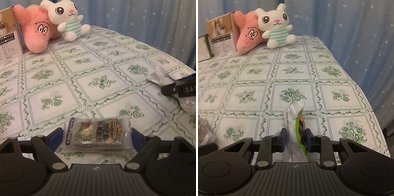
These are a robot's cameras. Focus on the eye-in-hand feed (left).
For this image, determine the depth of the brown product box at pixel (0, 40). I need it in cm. about 29 centimeters
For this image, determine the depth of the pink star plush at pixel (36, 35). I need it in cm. about 33 centimeters
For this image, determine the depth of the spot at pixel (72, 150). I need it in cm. about 15 centimeters
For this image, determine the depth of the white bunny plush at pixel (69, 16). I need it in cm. about 35 centimeters
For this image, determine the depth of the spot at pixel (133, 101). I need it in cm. about 21 centimeters
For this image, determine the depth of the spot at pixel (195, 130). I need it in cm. about 16 centimeters
